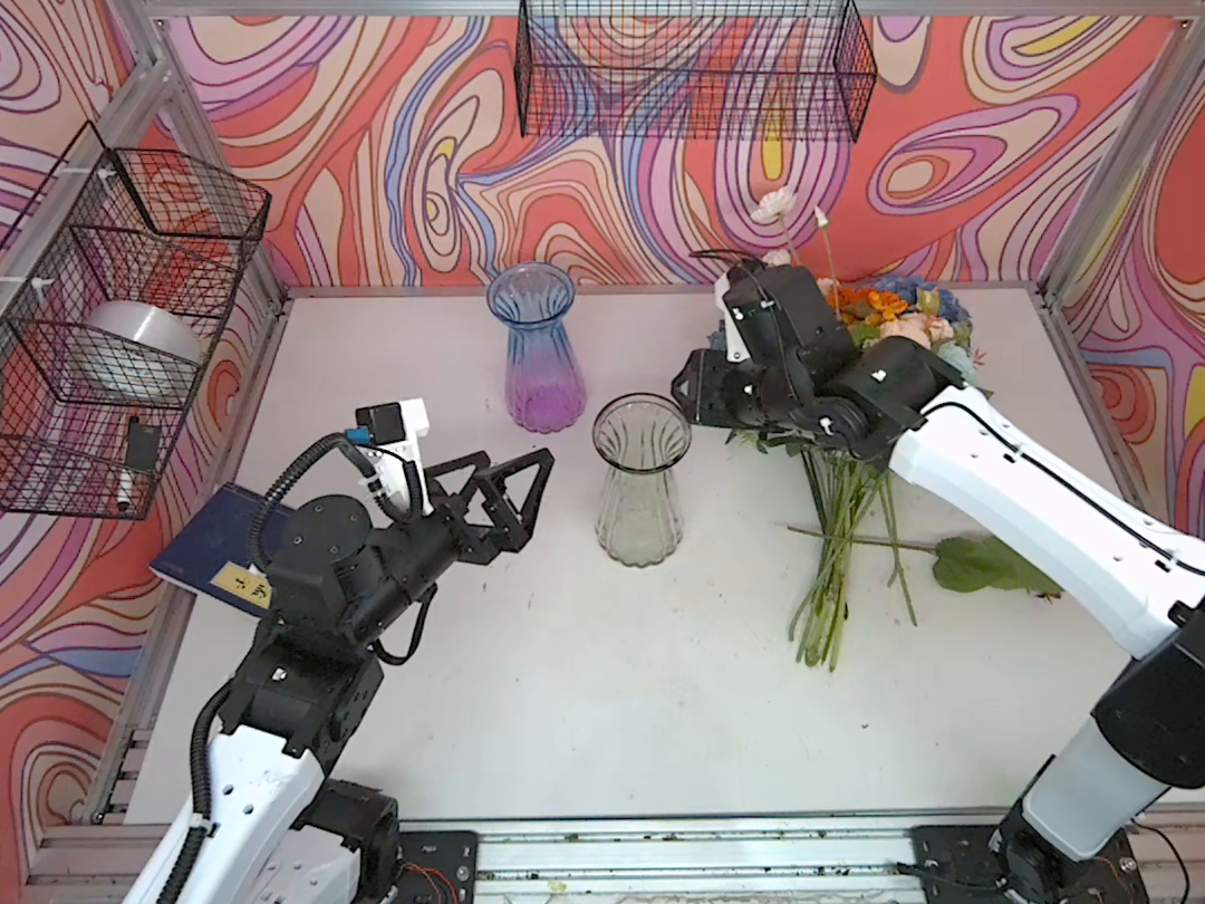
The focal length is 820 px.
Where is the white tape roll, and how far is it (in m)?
(143, 352), 0.713 m
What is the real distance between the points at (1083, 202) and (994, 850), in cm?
86.7
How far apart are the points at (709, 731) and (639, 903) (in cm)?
16.7
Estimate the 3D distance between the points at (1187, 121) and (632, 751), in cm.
98.7
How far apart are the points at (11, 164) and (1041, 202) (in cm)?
124.6
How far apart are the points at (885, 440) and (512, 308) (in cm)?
53.8
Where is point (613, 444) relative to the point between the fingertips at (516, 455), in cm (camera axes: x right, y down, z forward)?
8.3, 0.2, 12.3
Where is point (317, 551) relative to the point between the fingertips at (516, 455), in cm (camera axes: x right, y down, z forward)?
-10.4, 4.2, -18.7
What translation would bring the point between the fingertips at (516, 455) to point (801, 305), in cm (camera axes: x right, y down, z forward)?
22.2, -12.2, -13.5
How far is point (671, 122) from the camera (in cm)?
109.3
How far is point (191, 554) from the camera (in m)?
0.940
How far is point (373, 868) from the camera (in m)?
0.655
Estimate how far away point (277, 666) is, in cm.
54.8
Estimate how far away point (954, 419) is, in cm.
52.1
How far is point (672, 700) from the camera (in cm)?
85.2
